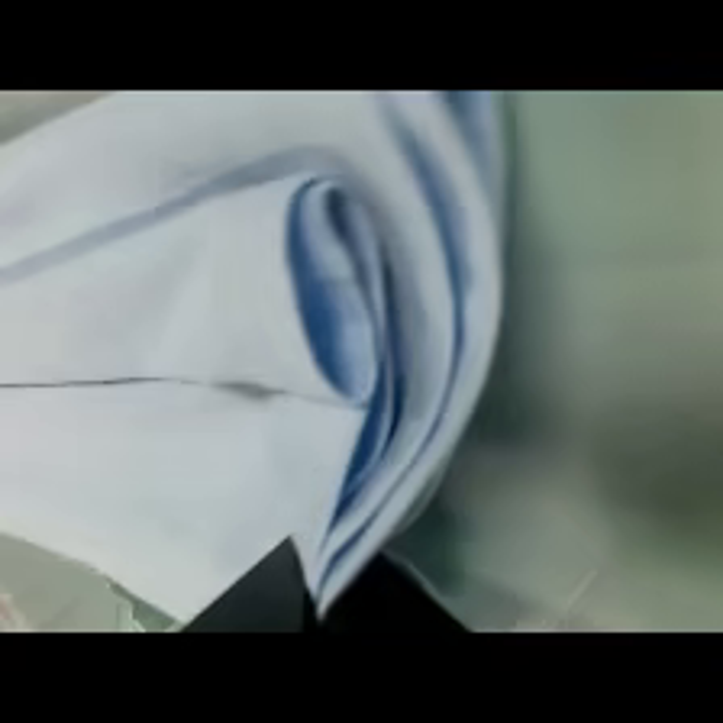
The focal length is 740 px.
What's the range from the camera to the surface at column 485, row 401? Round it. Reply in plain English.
Maybe 15 cm.

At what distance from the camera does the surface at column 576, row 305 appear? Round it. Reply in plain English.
13 cm.

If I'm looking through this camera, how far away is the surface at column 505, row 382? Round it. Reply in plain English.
Close to 14 cm.

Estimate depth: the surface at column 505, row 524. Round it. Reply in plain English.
Depth: 16 cm.

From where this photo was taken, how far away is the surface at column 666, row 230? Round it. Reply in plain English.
About 11 cm.

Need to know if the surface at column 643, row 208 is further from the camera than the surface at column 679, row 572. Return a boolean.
False

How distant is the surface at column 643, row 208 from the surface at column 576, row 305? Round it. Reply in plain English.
My estimate is 2 cm.

